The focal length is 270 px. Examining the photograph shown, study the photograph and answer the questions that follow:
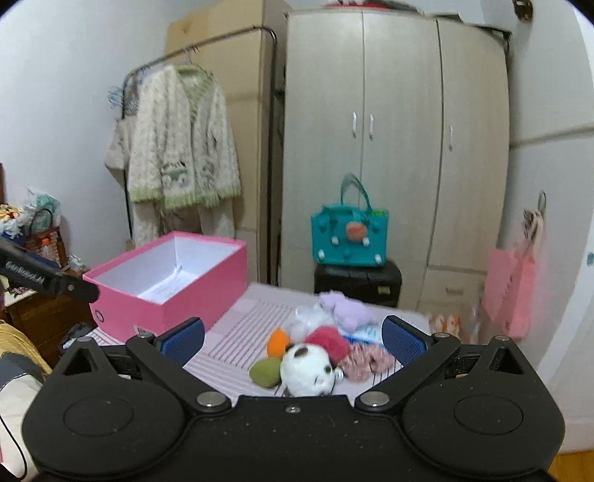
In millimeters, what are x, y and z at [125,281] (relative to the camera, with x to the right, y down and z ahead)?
(-336, 49, 481)

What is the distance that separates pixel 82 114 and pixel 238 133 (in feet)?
2.99

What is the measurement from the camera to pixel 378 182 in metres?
1.12

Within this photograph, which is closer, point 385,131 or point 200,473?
point 200,473

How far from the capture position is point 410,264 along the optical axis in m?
1.21

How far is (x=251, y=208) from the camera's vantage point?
1.44 metres

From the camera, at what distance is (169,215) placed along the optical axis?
60.03 inches

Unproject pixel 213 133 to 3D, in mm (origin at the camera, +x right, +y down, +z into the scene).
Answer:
(-370, -581, 1164)

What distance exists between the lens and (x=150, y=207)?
1021mm

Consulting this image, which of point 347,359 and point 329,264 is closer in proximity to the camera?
point 347,359

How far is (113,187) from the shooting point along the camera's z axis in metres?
1.35

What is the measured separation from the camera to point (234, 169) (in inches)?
49.66

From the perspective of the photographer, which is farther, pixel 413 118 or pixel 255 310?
pixel 413 118

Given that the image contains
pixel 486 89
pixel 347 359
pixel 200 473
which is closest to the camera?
pixel 200 473

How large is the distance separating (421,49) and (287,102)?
0.68 m

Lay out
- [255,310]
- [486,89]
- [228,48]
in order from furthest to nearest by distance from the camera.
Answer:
[228,48], [486,89], [255,310]

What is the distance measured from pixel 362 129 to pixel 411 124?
0.22 meters

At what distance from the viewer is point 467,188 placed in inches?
40.09

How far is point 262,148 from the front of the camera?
4.361ft

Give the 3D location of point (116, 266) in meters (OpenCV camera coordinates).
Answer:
(-0.339, 0.018, 0.452)

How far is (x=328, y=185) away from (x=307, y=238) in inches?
10.49

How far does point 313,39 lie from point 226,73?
0.52m

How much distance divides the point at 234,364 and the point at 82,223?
139.6 cm
